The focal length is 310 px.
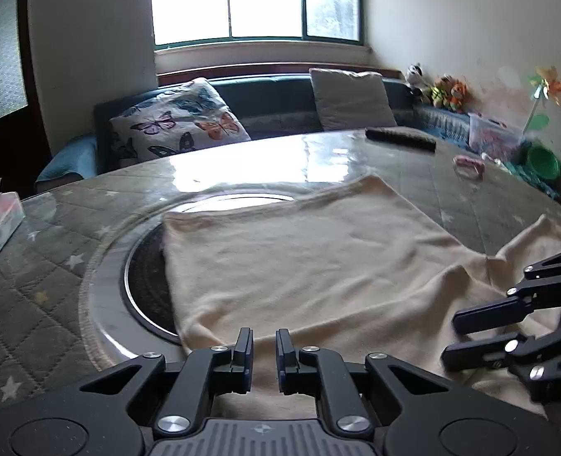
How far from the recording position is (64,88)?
140.3 cm

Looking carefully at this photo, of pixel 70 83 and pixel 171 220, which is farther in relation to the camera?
pixel 70 83

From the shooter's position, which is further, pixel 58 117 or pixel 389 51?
pixel 389 51

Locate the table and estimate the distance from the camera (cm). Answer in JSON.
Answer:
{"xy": [34, 301], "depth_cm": 22.8}

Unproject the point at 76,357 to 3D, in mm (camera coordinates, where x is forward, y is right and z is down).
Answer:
(181, -154, 94)

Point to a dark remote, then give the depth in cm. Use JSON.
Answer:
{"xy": [401, 137], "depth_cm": 63.2}

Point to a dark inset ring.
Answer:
(146, 276)

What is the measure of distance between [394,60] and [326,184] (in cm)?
272.5

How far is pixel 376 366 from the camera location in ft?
0.282

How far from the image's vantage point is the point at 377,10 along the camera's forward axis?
239.0 cm

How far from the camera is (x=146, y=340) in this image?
0.675 ft

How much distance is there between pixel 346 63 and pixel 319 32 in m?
0.408

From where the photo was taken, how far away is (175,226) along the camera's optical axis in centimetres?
31.7

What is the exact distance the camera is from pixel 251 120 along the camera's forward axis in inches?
73.05

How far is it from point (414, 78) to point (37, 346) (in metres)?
2.760

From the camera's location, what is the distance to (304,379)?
9.4cm

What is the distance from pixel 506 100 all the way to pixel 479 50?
0.415m

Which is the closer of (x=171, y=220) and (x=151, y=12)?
(x=171, y=220)

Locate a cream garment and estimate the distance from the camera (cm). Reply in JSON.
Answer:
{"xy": [303, 259], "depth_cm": 28.1}

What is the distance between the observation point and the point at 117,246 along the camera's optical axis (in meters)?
0.308

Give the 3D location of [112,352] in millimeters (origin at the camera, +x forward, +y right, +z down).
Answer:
(191, -124, 90)

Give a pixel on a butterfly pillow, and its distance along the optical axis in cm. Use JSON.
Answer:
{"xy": [178, 122], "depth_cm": 143.4}
